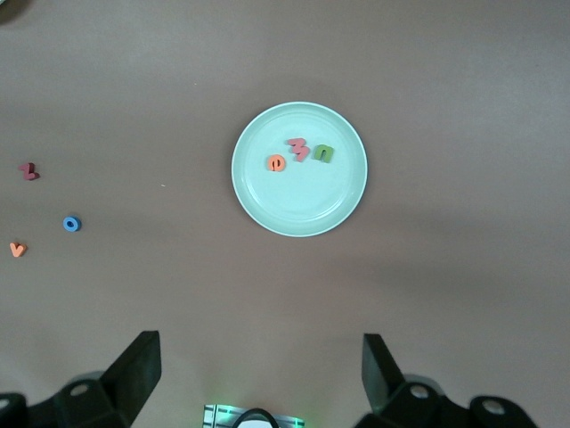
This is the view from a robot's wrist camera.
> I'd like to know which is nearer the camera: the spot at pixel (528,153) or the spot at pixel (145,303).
spot at pixel (528,153)
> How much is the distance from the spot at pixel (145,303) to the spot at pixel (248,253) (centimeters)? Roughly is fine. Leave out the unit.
21
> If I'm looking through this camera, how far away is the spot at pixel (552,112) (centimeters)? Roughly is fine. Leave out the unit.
48
